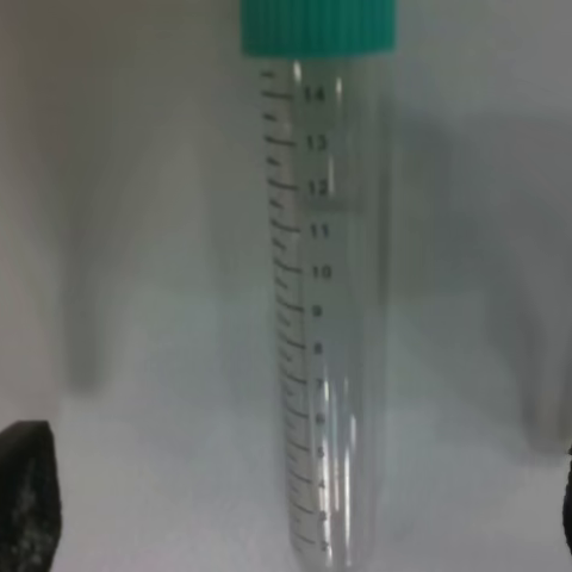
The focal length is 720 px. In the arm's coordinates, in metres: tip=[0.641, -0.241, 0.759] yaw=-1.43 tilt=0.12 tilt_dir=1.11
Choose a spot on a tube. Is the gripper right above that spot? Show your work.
Tube: pixel (323, 310)
Going straight down, the gripper lands at: (311, 393)
Error right in the picture ≈ 0.001 m
Error up in the picture ≈ 0.017 m
Picture right, in the arm's axes = (cos(yaw), sin(yaw)) = (cos(-1.43), sin(-1.43)) = (0.140, -0.990)
Picture up, in the arm's axes = (-sin(yaw), cos(yaw)) = (0.990, 0.140)
Move = error right * picture right + error up * picture up = 0.001 * (0.140, -0.990) + 0.017 * (0.990, 0.140) = (0.017, 0.001) m
Target = tip + move = (0.641, -0.241) + (0.017, 0.001) = (0.658, -0.240) m
Distance to move = sqrt(0.017^2 + 0.001^2) = 0.017 m
Lined up (within 0.02 m)? 0.017 < 0.02, so yes
